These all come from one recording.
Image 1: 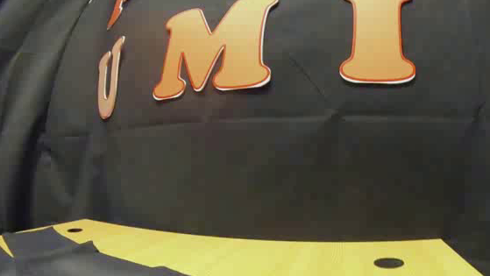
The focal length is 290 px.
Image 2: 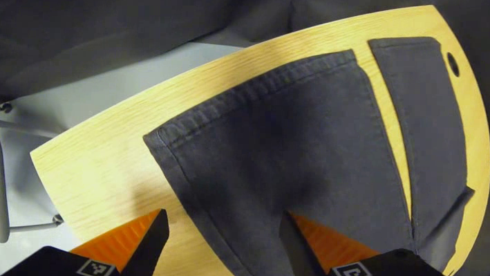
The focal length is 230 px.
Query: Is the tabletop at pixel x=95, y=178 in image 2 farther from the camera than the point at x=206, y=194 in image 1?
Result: no
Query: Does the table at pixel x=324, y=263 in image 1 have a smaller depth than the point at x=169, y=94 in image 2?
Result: no
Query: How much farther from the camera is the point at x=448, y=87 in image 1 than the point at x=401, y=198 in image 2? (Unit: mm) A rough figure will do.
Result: 286
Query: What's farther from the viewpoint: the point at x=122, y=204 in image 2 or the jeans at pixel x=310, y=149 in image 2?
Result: jeans at pixel x=310, y=149 in image 2
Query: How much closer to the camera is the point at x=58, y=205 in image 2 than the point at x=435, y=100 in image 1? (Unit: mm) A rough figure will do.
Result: 381
